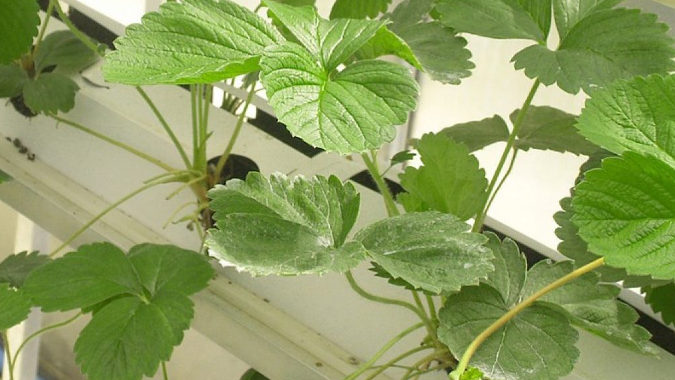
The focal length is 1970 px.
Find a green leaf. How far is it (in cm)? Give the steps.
Pixel: (190, 44)
Edge pixels: (105, 59), (271, 28)
Span in the image = sqrt((271 - 105)^2 + (59 - 28)^2) = 169 px
Real span: about 8.2 cm
Distance = focal length * real span / span in the image = 1970 * 8.2 / 169 = 95.6 cm
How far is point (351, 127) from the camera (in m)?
0.92
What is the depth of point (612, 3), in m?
1.03
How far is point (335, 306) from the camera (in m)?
1.19
